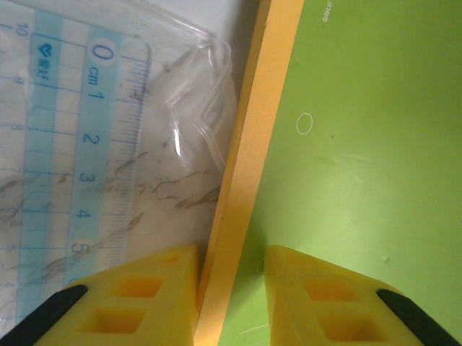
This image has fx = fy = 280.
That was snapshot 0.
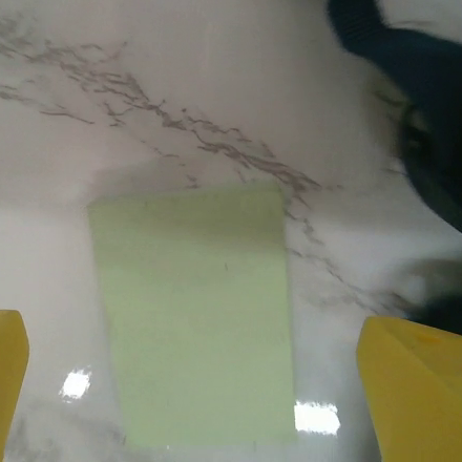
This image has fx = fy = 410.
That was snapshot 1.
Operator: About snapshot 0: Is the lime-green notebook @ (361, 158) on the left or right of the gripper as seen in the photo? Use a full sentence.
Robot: Horizontally, the lime-green notebook @ (361, 158) is offset from the gripper to the right.
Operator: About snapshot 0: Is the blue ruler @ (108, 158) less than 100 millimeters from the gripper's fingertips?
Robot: yep
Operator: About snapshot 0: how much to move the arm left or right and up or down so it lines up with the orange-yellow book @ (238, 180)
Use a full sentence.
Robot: The planar move that aligns the end effector with the orange-yellow book @ (238, 180) is 1 millimeter right and 37 millimeters up.
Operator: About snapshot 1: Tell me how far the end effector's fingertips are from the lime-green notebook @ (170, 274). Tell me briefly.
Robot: The lime-green notebook @ (170, 274) lies roughly 30 millimeters from the fingertips.
